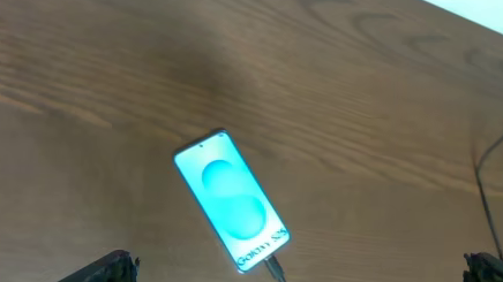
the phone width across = 6.5 centimetres
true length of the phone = 14.8 centimetres
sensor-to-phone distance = 40.7 centimetres
